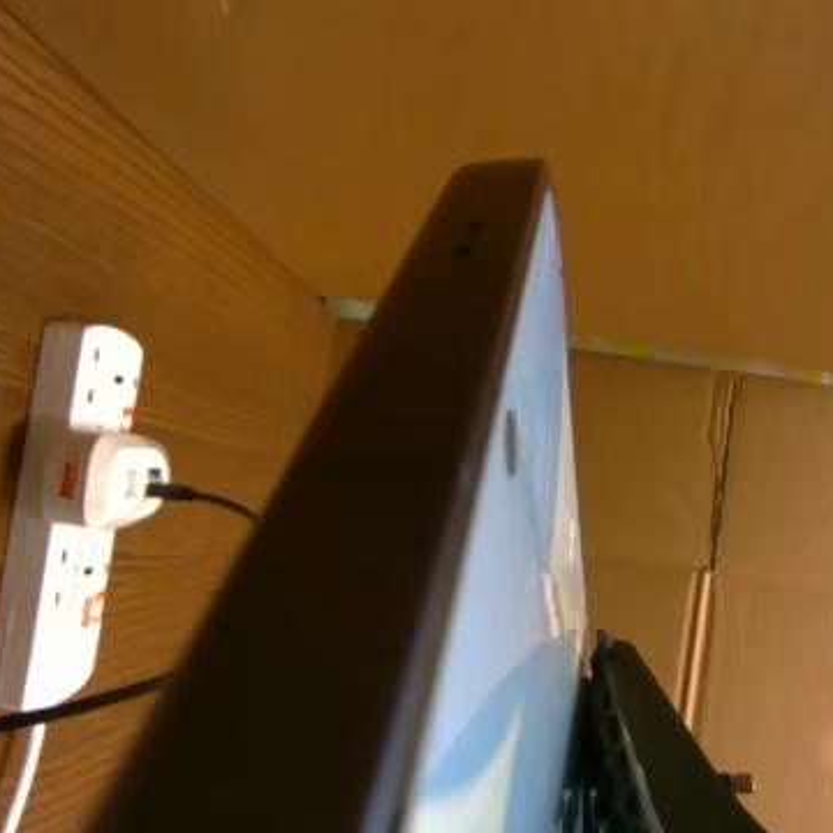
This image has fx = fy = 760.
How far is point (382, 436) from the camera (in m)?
0.06
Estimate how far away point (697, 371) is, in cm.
80.2
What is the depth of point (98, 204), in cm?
42.3
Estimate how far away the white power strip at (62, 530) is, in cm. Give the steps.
Actual size ~ 20.2 cm
Opposite edges: (34, 706), (96, 327)
Size in the image = sqrt((96 - 34)**2 + (706 - 327)**2) = 384 px
Distance from the camera = focal length * actual size / size in the image = 760 * 20.2 / 384 = 40.0 cm
